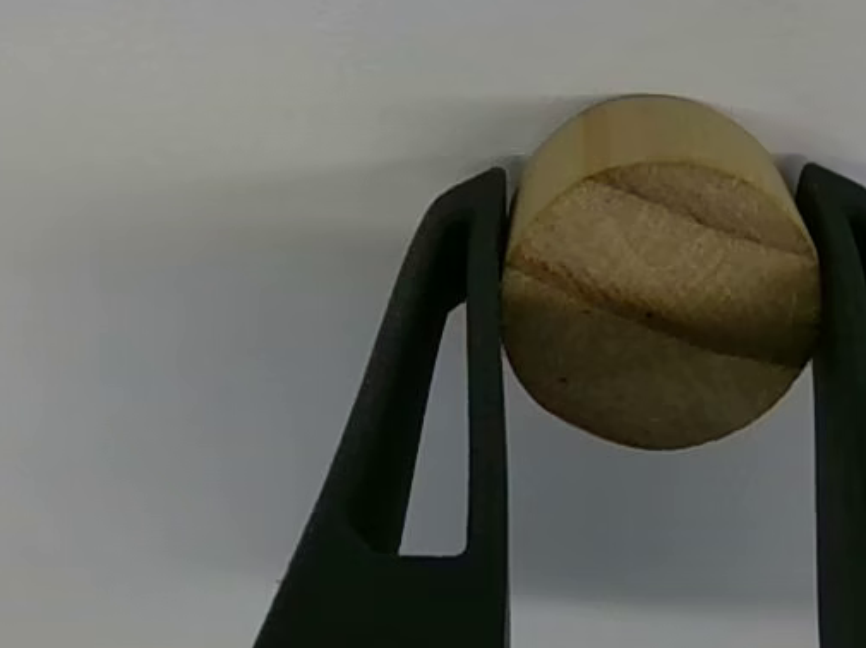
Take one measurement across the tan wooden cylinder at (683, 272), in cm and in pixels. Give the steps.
Actual size ≈ 3.1 cm
Edges: (505, 272), (817, 272)
Size in pixels = 817 - 505 = 312 px
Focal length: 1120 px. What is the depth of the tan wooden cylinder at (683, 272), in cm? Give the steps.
Distance from the camera = focal length · actual size / size in pixels = 1120 · 3.1 / 312 = 11.1 cm
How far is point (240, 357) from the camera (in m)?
0.151
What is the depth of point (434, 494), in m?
0.156
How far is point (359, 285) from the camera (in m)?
0.146
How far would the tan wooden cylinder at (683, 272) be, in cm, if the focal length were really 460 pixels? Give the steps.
Distance from the camera = focal length · actual size / size in pixels = 460 · 3.1 / 312 = 4.6 cm
